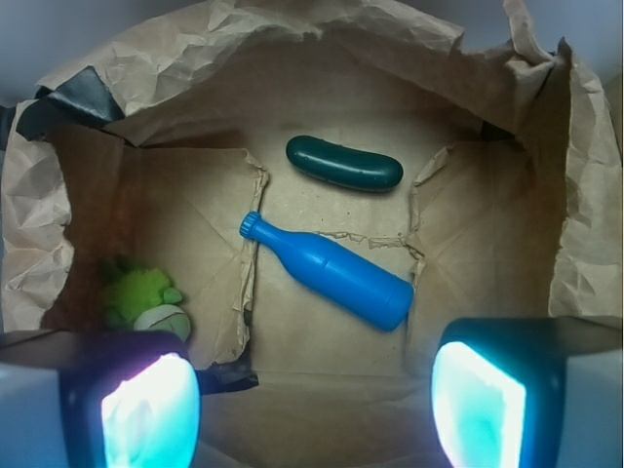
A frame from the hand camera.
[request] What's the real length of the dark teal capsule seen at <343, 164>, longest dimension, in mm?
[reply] 71
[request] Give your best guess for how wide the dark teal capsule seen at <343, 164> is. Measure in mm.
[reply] 23
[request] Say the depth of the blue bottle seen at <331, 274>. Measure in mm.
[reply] 183
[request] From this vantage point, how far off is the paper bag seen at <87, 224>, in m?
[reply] 0.189
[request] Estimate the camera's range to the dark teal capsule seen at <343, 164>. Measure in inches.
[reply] 7.5
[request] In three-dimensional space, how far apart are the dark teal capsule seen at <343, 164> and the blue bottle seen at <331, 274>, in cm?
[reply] 6.5
